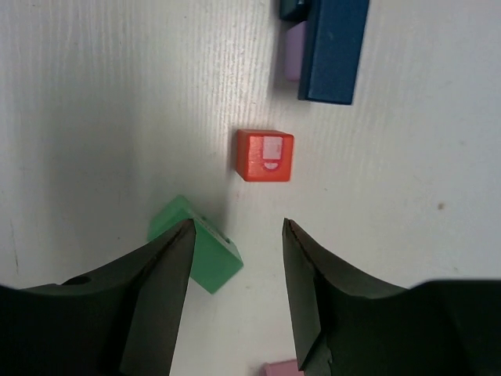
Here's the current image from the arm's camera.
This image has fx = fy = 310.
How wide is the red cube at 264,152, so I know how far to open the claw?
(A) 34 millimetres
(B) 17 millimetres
A

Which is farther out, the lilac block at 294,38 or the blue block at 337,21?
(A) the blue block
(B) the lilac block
B

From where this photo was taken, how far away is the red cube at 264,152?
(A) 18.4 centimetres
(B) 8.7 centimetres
A

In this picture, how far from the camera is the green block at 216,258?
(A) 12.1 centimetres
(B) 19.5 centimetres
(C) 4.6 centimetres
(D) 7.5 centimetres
B

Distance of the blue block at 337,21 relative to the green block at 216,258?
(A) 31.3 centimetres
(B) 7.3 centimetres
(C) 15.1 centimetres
C

